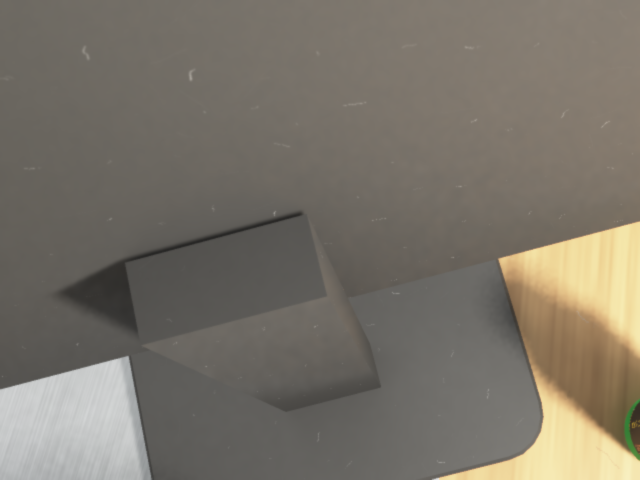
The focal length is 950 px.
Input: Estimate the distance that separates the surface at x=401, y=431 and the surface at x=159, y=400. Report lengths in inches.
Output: roughly 5.4 inches
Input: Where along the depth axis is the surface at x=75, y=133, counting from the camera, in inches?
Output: roughly 7.5 inches
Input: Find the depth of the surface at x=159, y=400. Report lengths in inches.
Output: roughly 21.3 inches
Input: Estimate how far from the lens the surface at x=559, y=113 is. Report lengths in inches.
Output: roughly 9.8 inches
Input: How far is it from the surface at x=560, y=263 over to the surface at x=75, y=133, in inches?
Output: roughly 15.8 inches
